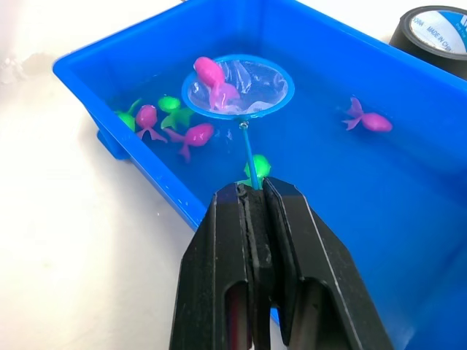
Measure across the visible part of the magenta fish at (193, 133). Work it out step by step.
Actual span ≈ 2.8 cm
Edge pixels: (181, 142), (209, 123)
Span in pixels = sqrt((209 - 181)^2 + (142 - 123)^2) = 34 px
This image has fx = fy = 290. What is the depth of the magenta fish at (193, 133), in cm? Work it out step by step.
Depth = focal length * actual span / span in pixels = 290 * 2.8 / 34 = 23.9 cm
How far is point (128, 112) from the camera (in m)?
0.252
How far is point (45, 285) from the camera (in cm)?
20.5
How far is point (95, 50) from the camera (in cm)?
21.5
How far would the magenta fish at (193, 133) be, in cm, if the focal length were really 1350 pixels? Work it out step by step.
Depth = focal length * actual span / span in pixels = 1350 * 2.8 / 34 = 111.2 cm
